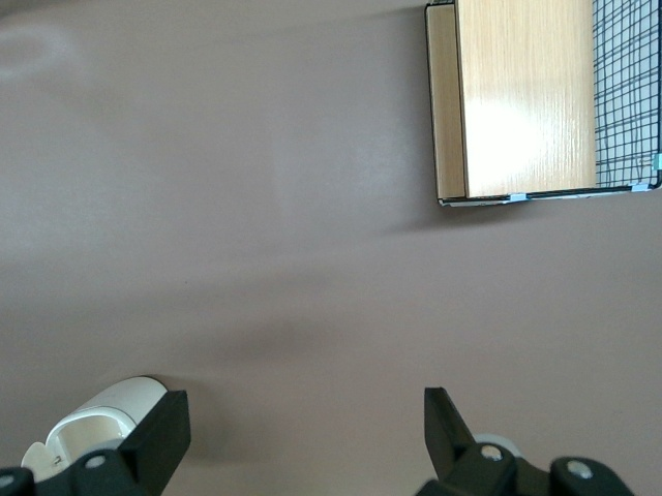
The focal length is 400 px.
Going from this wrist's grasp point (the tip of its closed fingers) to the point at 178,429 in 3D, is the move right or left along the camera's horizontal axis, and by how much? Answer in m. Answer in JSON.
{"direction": "left", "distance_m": 0.042}

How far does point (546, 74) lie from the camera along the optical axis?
469 mm

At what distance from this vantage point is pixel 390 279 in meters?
0.648

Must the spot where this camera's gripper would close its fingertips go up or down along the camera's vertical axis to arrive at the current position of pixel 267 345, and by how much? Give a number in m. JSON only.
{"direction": "down", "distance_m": 0.107}

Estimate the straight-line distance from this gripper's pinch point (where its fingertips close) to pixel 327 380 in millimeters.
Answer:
537

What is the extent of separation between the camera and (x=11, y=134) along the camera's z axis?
629mm

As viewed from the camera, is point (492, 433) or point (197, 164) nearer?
point (197, 164)

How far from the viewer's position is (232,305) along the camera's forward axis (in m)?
0.653

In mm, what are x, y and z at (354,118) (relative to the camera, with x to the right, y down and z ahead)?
(29, -205, 623)

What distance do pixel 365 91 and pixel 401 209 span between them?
7.58 inches

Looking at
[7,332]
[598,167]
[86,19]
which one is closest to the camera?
[598,167]

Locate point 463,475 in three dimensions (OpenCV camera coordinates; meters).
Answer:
(0.028, 0.050, 0.087)

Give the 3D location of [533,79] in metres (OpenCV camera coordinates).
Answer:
(0.235, -0.202, 0.469)

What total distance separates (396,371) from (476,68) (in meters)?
0.466

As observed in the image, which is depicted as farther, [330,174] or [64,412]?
[64,412]

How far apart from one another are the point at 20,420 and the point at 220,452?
1.136 feet

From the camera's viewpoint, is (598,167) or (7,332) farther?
(7,332)

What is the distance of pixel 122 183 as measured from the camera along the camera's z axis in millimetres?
635

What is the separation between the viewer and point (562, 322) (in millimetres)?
653

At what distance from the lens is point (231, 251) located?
2.116 feet

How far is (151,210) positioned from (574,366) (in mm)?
743

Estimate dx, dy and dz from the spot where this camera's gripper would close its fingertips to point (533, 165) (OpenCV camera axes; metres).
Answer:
(0.248, -0.154, 0.324)

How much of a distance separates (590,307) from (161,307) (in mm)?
705

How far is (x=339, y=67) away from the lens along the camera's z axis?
61.6 centimetres

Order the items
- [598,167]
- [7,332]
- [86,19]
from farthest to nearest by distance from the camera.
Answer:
1. [7,332]
2. [86,19]
3. [598,167]

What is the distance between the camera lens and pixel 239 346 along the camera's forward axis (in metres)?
0.660

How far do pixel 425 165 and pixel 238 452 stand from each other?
57.3 cm
